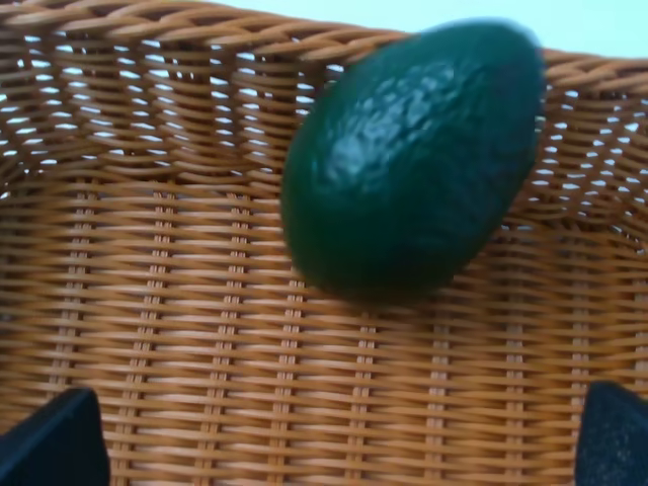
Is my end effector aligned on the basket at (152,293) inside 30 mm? no
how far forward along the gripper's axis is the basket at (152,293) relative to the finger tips 9.5 cm
